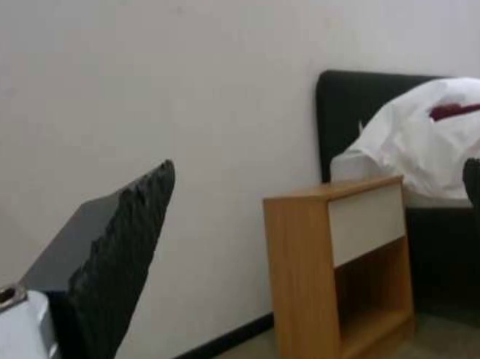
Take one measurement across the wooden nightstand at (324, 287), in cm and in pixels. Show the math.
Real size ≈ 47.1 cm
Endpoints: (272, 292), (410, 279)
Size in pixels = sqrt((410 - 272)^2 + (292 - 279)^2) = 139 px
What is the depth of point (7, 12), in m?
0.97
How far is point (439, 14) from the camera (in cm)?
232.1
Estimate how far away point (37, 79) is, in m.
1.01
